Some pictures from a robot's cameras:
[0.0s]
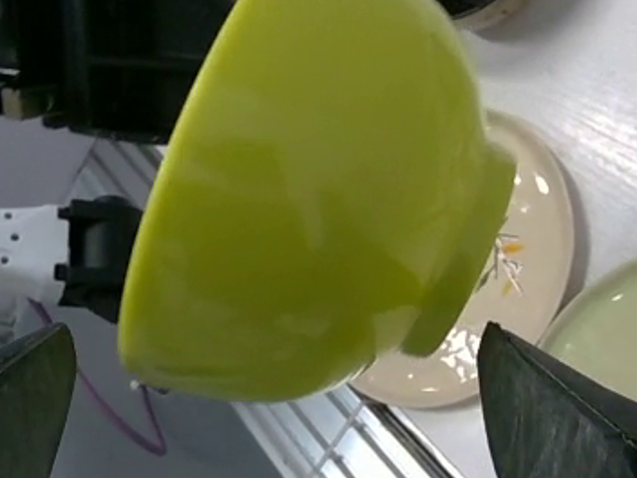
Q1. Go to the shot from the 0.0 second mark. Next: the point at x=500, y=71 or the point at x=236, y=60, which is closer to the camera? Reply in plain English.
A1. The closer one is the point at x=236, y=60.

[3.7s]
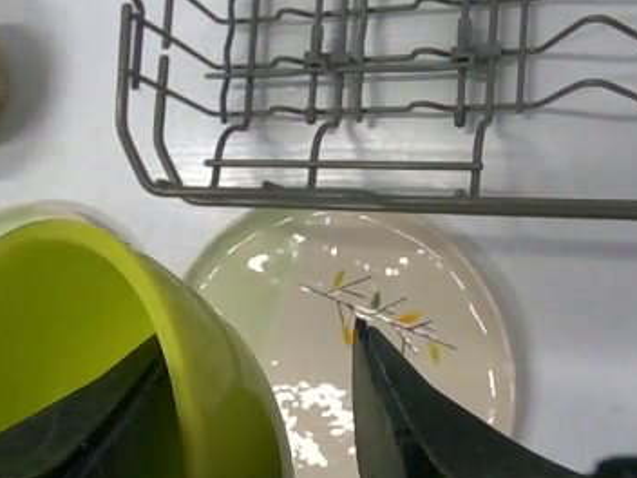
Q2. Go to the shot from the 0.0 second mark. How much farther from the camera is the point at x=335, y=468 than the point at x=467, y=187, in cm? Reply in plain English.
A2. by 36.3 cm

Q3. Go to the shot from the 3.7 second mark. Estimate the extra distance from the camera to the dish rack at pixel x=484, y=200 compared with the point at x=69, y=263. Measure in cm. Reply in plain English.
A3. That's about 14.7 cm.

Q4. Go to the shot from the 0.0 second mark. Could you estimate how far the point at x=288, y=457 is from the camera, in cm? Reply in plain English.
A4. The depth is 53.3 cm.

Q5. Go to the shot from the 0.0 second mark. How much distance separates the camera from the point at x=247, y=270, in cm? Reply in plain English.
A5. Looks like 12.6 cm.

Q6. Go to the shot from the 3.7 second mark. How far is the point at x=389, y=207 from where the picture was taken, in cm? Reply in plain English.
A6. Looks like 32.6 cm.

